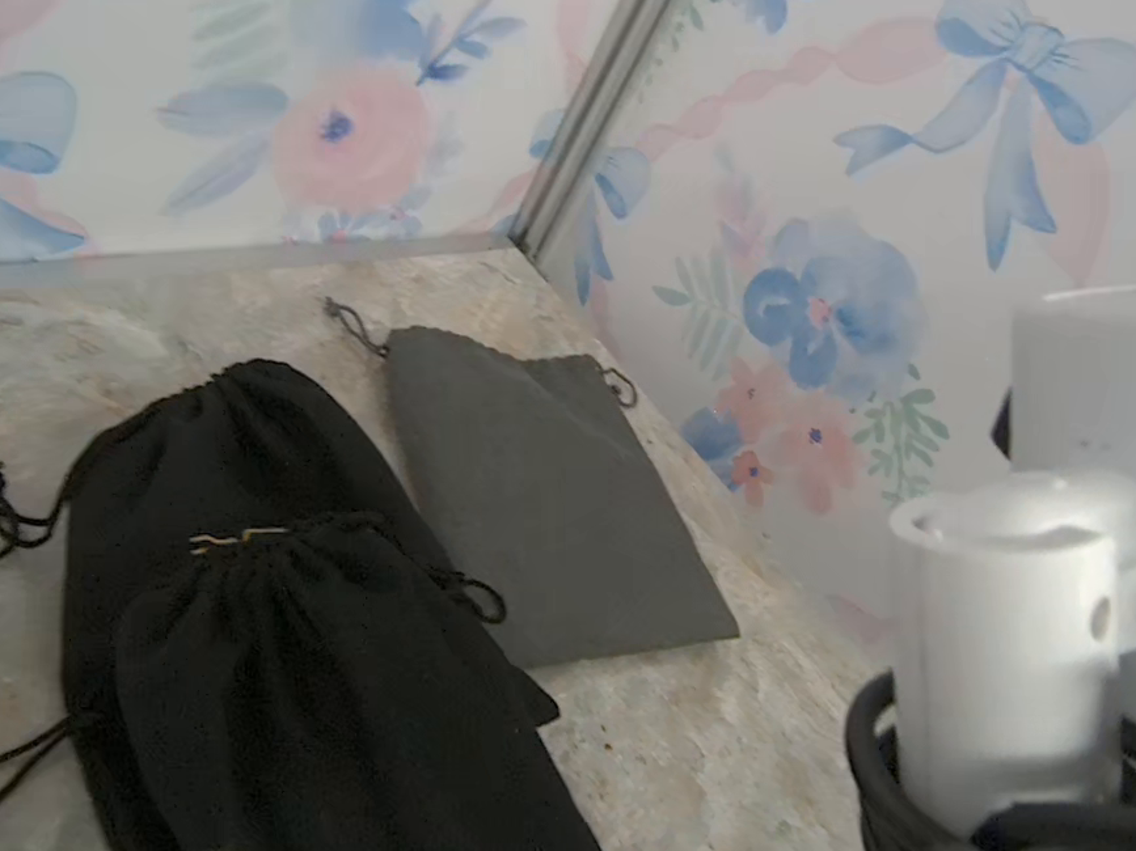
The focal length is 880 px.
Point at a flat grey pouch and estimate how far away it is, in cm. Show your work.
Location: (549, 511)
Edges: (478, 342), (617, 657)
Apparent span = sqrt((617 - 478)^2 + (657 - 342)^2) = 344 px
Actual span ≈ 23.0 cm
Depth = focal length * actual span / apparent span = 880 * 23.0 / 344 = 58.8 cm
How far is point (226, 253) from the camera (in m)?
0.616
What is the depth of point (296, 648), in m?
0.305
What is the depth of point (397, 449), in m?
0.567
